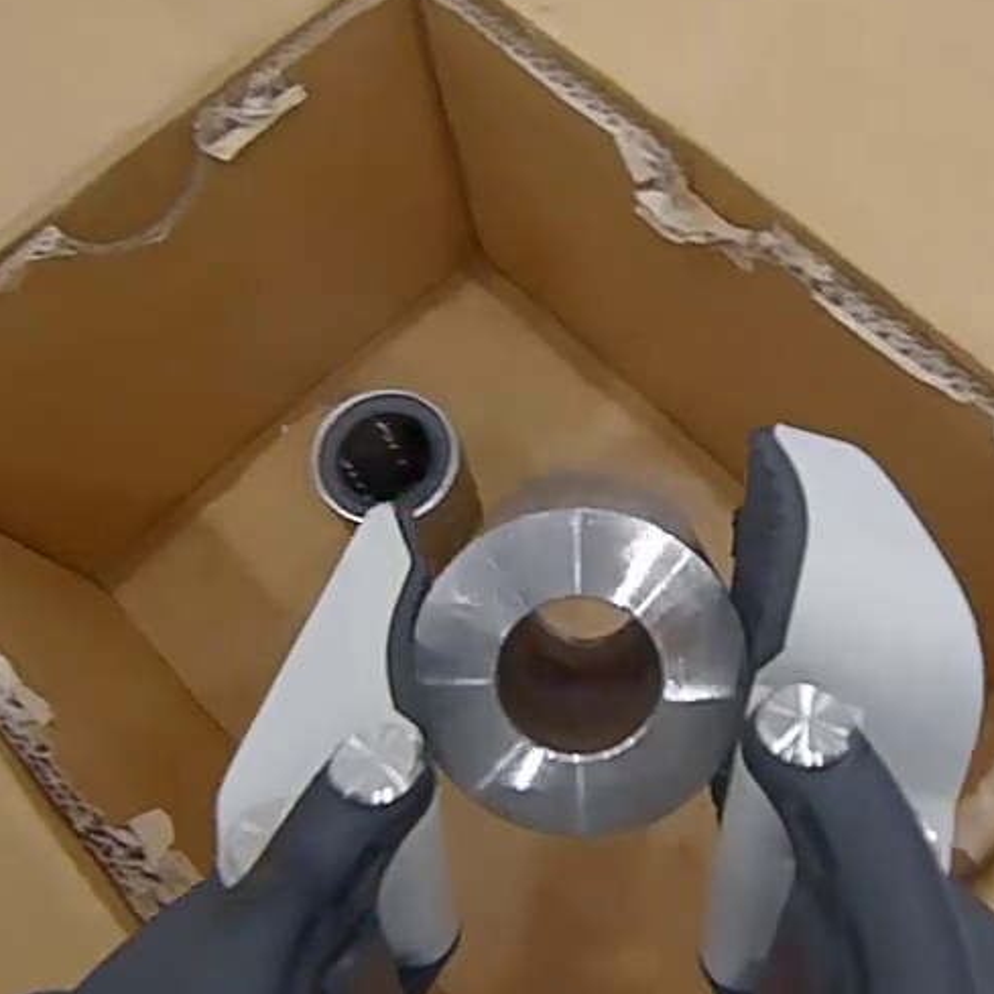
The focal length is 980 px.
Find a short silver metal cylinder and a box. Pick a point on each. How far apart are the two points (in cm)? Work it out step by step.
Short silver metal cylinder: at (578, 655), depth ≈ 10.6 cm
Box: at (72, 141), depth ≈ 27.9 cm
Offset across the image ≈ 19.5 cm
Depth offset = 27.9 − 10.6 = 17.3 cm
Straight-line distance = √(offset across the image² + depth offset²) = √(19.5² + 17.3²) = 26.1 cm
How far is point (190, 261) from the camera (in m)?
0.322
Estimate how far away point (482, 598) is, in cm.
10.2
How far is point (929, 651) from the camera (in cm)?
9.2
